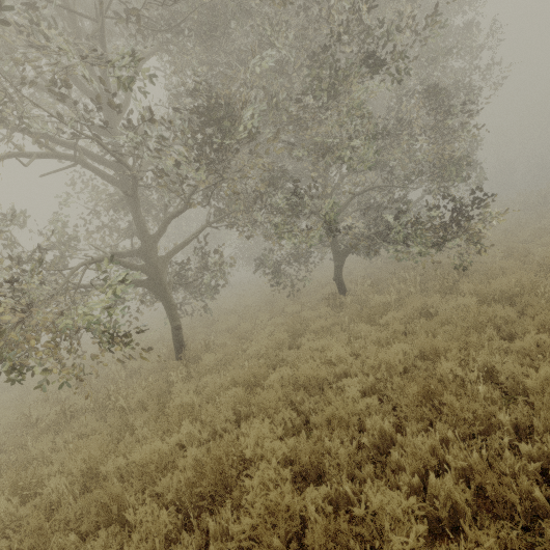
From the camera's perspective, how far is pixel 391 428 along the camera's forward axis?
4110 millimetres

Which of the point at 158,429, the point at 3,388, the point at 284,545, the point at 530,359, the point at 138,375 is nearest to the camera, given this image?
the point at 284,545

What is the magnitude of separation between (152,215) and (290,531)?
1311 centimetres

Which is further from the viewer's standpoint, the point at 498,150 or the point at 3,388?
the point at 498,150

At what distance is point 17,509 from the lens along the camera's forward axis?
14.7 feet

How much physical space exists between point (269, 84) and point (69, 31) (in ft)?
16.8

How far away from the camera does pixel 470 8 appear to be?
52.1ft

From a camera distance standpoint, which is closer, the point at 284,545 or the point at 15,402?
the point at 284,545

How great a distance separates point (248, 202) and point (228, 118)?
12.6 feet

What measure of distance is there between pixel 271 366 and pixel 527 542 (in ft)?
18.3

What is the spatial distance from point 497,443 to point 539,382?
955mm

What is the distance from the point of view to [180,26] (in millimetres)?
7624

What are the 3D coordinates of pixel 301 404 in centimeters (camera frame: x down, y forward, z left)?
(223, 569, -44)

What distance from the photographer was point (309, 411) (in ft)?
18.0

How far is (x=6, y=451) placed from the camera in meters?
6.52

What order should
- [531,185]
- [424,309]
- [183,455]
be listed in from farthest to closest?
1. [531,185]
2. [424,309]
3. [183,455]

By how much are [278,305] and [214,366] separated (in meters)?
6.18

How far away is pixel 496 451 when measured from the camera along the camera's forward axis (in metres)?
3.76

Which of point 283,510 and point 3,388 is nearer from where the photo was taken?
point 283,510

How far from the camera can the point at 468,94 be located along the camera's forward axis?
12571mm

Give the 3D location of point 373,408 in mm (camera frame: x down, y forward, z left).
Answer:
(1915, 4796, -1388)

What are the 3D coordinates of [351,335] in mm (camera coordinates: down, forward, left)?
(1518, 8327, -1866)
